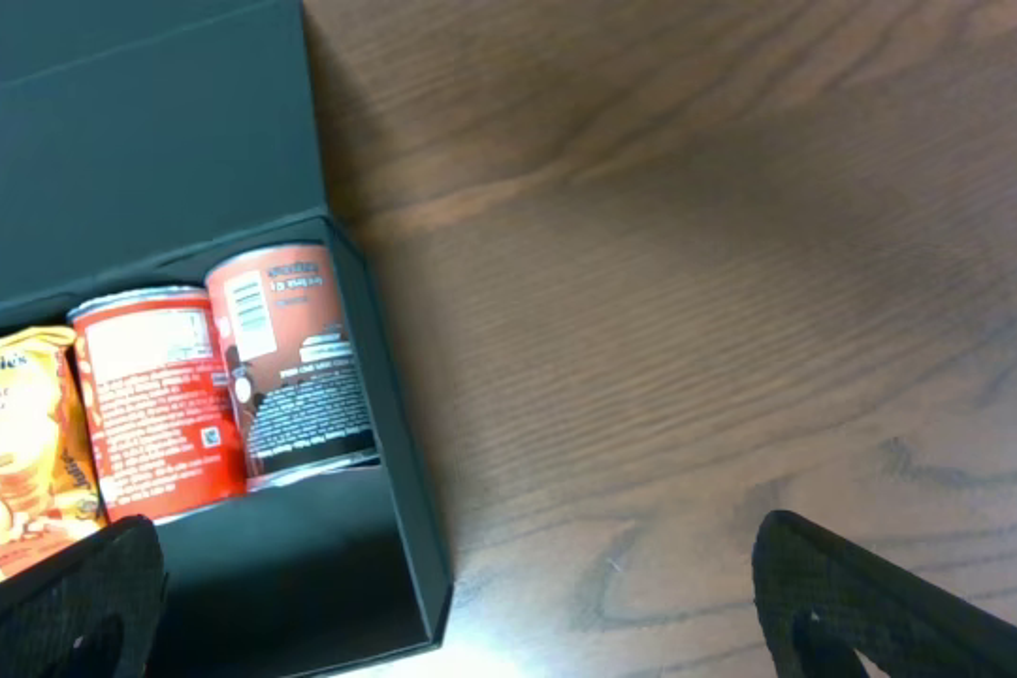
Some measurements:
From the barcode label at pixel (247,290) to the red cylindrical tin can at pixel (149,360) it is 2.1 inches.
